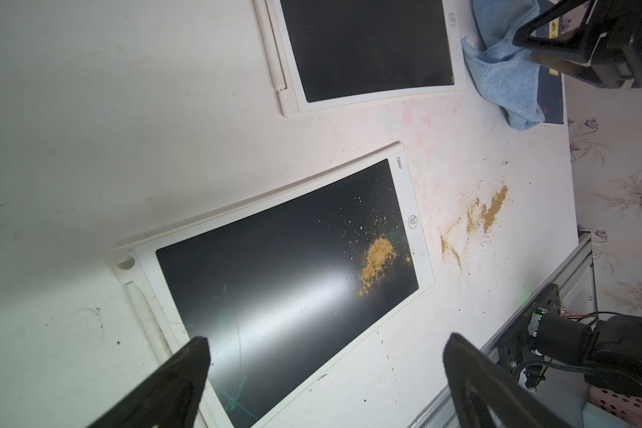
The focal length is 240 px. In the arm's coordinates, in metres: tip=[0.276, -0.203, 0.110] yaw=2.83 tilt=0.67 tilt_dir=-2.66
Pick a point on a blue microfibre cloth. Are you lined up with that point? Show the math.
Blue microfibre cloth: at (504, 70)
Spot straight below the gripper: (263, 279)
Error right in the image ≈ 0.301 m
Error up in the image ≈ 0.216 m
Image right, in the arm's axes = (cos(yaw), sin(yaw)) = (cos(2.83), sin(2.83)) = (-0.952, 0.307)
Image up, in the arm's axes = (-sin(yaw), cos(yaw)) = (-0.307, -0.952)
Move = error right * image right + error up * image up = 0.301 * (-0.952, 0.307) + 0.216 * (-0.307, -0.952) = (-0.353, -0.113) m
Target = tip + move = (0.276, -0.203) + (-0.353, -0.113) = (-0.077, -0.316) m
Distance to move = sqrt((-0.353)^2 + (-0.113)^2) = 0.371 m
Lined up (within 0.02 m)? 0.371 >= 0.02, so no
